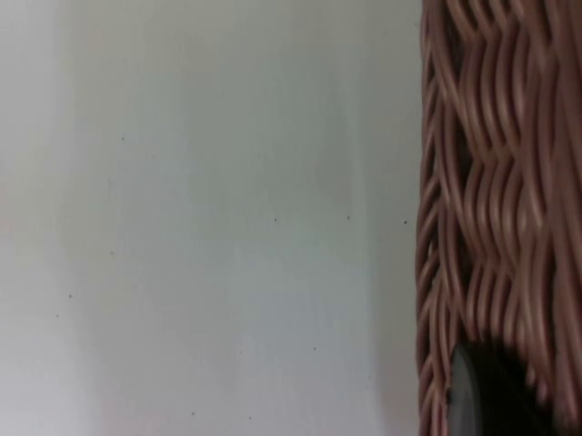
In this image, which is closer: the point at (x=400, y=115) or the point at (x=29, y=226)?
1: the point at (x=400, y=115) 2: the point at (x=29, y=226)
2: the point at (x=29, y=226)

